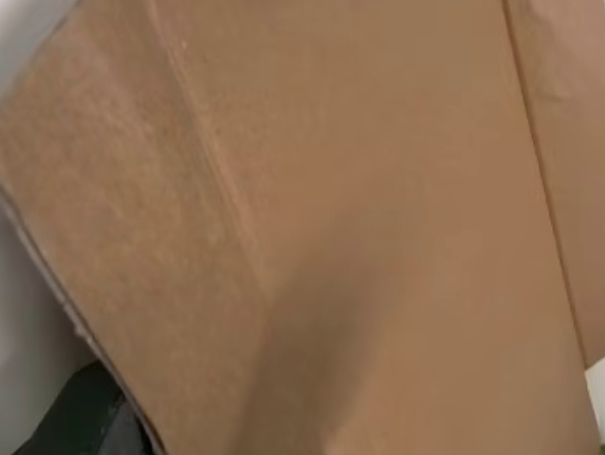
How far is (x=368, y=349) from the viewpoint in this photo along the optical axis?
13.5 centimetres

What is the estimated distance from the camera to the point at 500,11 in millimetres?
264

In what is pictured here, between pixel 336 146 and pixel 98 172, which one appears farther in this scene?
pixel 336 146

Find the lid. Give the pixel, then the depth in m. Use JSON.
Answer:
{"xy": [355, 307], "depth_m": 0.134}

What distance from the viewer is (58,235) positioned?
0.075 metres

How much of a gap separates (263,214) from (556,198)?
0.203 meters

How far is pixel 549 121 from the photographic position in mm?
277

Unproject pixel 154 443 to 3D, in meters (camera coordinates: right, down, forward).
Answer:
(-0.016, 0.023, 0.074)

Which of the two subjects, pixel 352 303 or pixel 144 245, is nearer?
pixel 144 245

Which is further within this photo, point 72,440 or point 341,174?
point 341,174

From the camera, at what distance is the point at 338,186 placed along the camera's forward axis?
14.0 cm

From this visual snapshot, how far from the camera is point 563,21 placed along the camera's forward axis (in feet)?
0.903

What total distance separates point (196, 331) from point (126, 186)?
0.060 ft

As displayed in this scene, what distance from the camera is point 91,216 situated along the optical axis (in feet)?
0.253

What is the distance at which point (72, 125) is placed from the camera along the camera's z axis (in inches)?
3.12

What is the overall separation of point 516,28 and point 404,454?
0.630 ft

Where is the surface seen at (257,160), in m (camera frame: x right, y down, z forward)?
(-0.007, -0.011, 0.119)
